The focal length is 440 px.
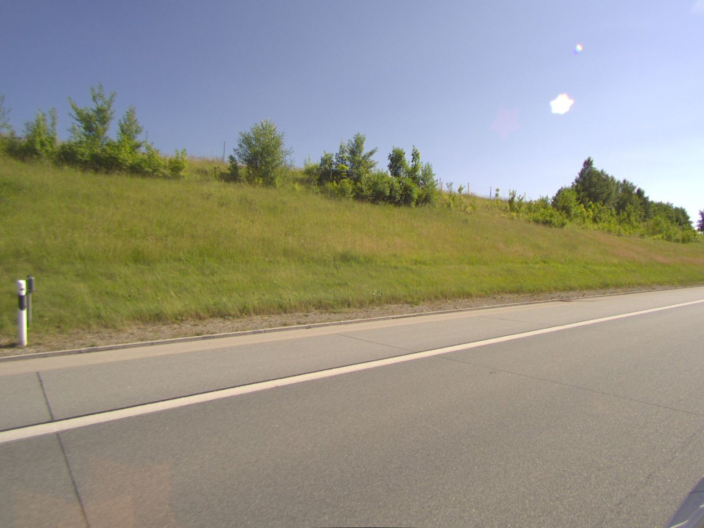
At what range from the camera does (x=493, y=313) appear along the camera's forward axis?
489 inches

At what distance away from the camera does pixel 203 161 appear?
25634mm

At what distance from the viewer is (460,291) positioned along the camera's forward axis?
16.7m

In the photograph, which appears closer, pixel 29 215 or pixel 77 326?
pixel 77 326

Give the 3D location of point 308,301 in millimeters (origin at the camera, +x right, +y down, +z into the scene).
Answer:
(-1225, 1015, 12370)

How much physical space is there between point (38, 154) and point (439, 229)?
18.8 metres

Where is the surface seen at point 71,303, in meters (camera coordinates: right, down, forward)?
(-5.85, 0.80, 9.36)

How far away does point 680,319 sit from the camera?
11231 millimetres

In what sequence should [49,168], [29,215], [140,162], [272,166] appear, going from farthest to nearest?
[272,166]
[140,162]
[49,168]
[29,215]

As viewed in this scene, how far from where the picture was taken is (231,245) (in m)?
14.2

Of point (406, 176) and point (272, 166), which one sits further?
point (406, 176)

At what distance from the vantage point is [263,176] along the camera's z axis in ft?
77.4

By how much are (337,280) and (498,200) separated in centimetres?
3021

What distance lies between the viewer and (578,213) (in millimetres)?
47774

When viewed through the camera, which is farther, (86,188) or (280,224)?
(280,224)

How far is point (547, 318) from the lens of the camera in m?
11.4

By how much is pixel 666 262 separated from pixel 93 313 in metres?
44.1

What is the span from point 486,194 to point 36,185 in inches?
1559

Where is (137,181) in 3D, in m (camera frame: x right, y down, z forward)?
(-8.47, -3.14, 17.56)

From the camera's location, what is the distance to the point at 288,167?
96.9 feet

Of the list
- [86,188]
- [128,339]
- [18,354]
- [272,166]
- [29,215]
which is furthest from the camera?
[272,166]

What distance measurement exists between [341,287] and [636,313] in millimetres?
8718

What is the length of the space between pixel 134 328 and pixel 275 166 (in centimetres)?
1569
